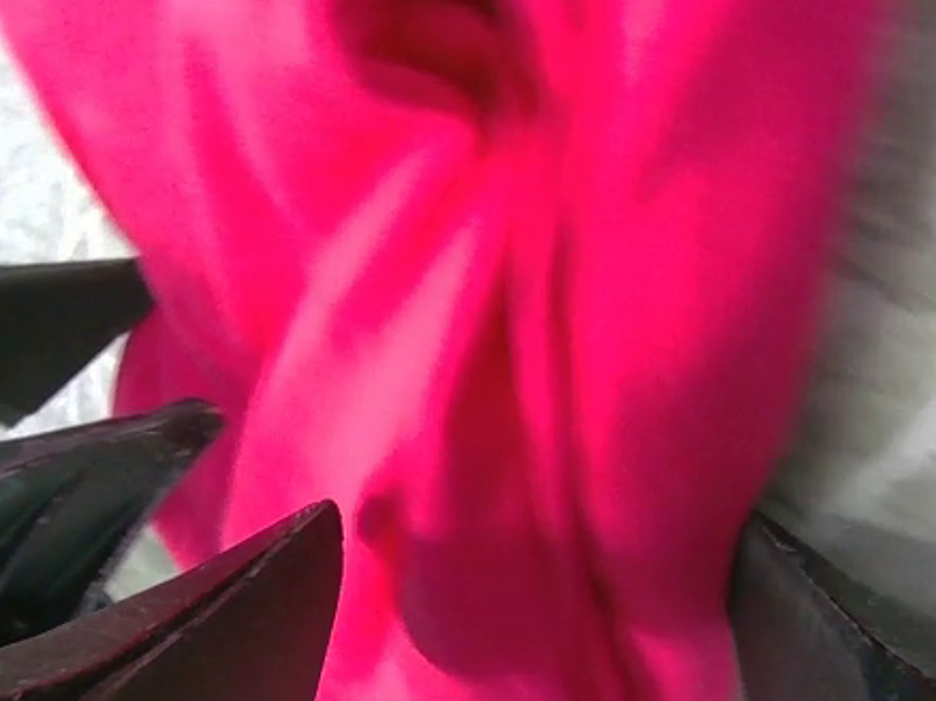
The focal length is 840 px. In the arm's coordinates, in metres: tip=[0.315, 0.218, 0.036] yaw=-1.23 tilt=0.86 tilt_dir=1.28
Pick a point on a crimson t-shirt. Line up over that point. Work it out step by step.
Crimson t-shirt: at (501, 231)
Going straight down, the gripper lands at: (529, 523)
Gap right in the picture ≈ -0.002 m
Gap up in the picture ≈ 0.052 m
Picture right, in the arm's axes = (cos(yaw), sin(yaw)) = (cos(-1.23), sin(-1.23)) = (0.334, -0.942)
Picture up, in the arm's axes = (-sin(yaw), cos(yaw)) = (0.942, 0.334)
Move = gap right · picture right + gap up · picture up = -0.002 · (0.334, -0.942) + 0.052 · (0.942, 0.334) = (0.048, 0.019) m
New position = tip + move = (0.315, 0.218) + (0.048, 0.019) = (0.363, 0.237) m
Distance to move = √(0.048² + 0.019²) = 0.052 m
Lined up before the move (within 0.02 m)? 0.052 ≥ 0.02, so no
